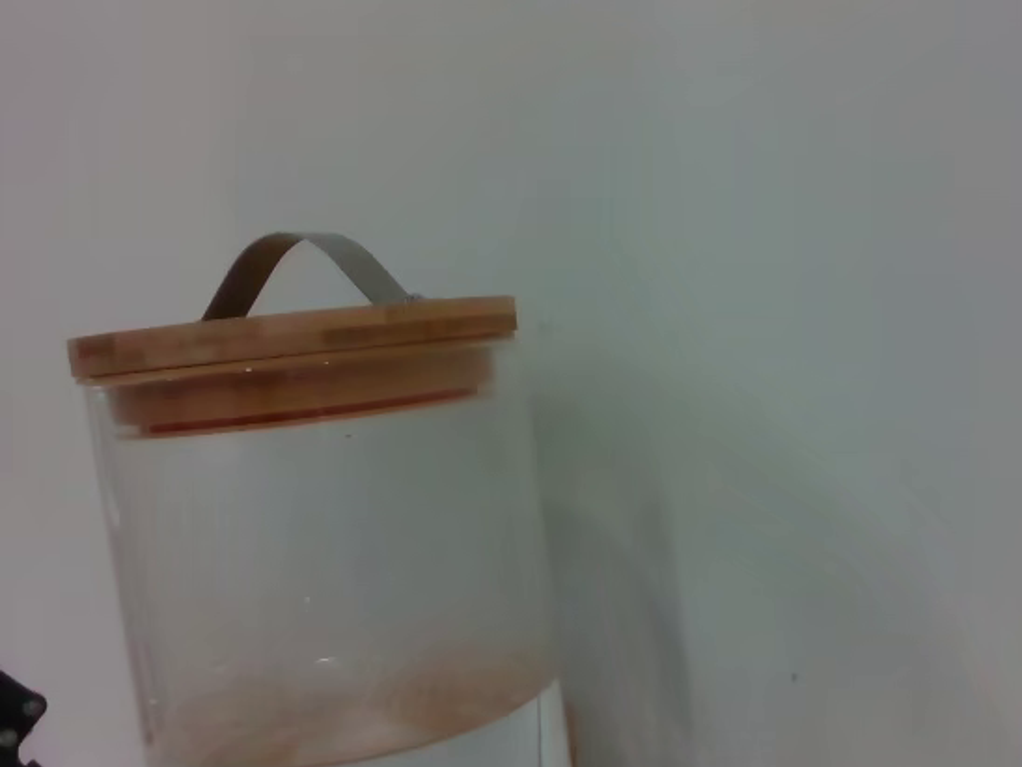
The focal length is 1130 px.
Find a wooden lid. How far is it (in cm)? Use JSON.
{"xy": [290, 344], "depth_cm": 33.9}
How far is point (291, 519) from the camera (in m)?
0.36
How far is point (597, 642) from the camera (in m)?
0.51
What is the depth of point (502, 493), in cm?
40.1
